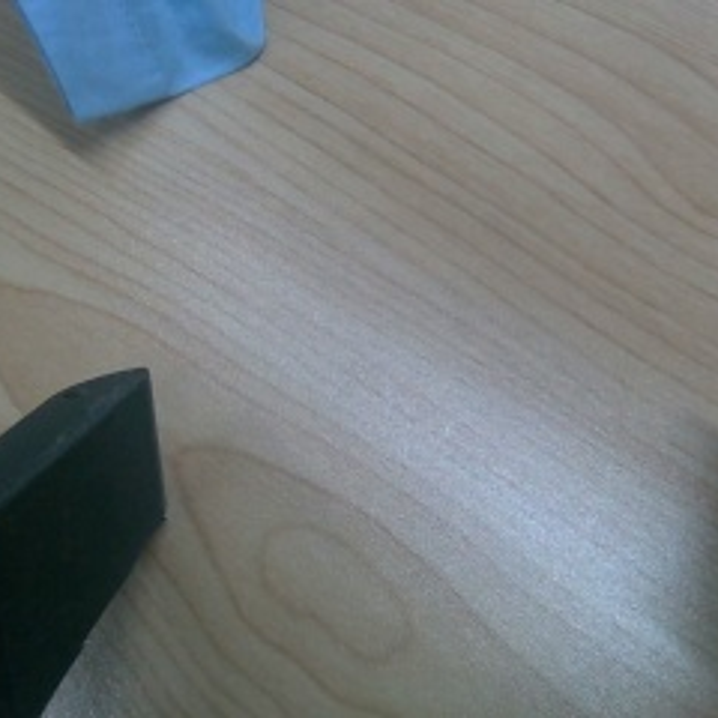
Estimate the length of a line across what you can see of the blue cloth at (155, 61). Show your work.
Real span ~ 4.0 cm
Edge pixels: (46, 61), (249, 61)
Apparent span = 249 - 46 = 203 px
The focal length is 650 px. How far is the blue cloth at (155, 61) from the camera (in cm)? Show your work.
Distance = focal length * real span / apparent span = 650 * 4.0 / 203 = 12.8 cm
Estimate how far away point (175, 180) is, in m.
0.128
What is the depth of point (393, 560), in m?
0.095
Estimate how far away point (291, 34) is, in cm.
14.8
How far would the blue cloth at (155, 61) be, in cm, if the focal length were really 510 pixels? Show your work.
Distance = focal length * real span / apparent span = 510 * 4.0 / 203 = 10.0 cm
